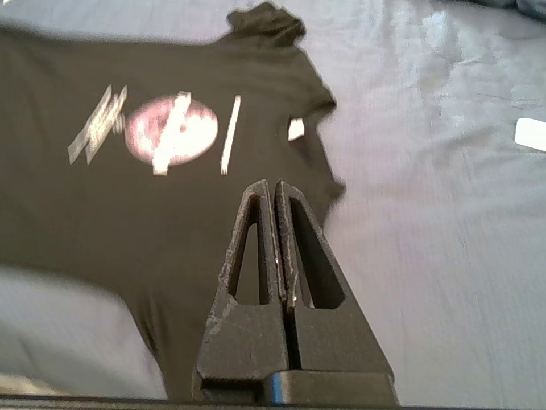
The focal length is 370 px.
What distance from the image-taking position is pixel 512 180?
46.4 centimetres

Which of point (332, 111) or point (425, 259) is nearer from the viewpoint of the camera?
point (425, 259)

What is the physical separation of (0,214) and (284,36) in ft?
1.825

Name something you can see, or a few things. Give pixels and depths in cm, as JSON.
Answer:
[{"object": "garment", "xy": [45, 199], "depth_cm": 42.0}]

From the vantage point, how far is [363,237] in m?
0.419

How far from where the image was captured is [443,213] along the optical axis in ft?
1.431

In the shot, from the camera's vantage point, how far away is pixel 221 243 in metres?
0.397

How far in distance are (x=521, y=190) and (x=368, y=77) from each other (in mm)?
301

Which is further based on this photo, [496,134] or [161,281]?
[496,134]

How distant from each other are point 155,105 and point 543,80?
2.023 feet

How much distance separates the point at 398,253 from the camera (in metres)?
0.405

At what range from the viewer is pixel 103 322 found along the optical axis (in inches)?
13.45

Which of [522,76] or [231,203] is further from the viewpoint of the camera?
[522,76]

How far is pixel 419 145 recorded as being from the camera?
0.514 m

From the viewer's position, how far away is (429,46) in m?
0.707

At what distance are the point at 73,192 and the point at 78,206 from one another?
2.6cm

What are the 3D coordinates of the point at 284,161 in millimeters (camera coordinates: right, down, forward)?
(13, -57, 483)

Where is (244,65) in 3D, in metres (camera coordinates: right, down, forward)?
(-0.052, -0.244, 0.638)
